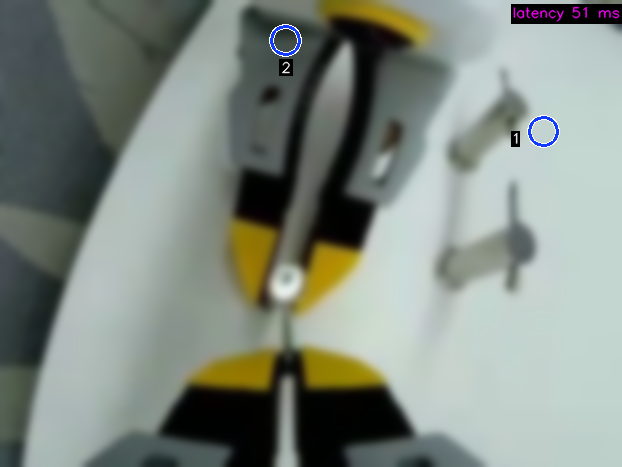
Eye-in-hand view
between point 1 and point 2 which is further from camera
point 1
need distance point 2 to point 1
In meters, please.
0.241 m
